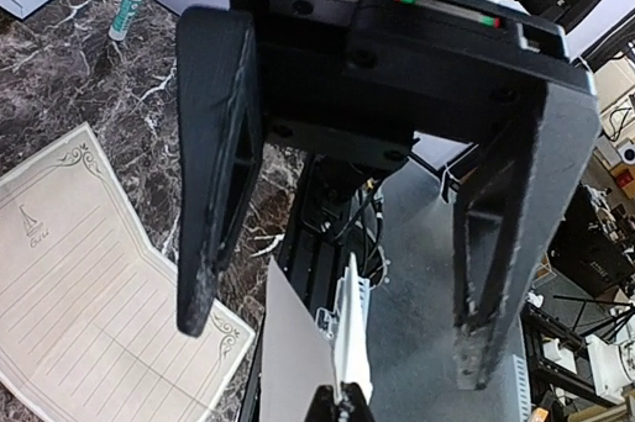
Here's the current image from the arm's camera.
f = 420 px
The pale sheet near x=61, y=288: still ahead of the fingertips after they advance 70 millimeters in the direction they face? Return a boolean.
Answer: True
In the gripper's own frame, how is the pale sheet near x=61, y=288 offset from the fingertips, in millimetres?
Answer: left 207, down 101, forward 149
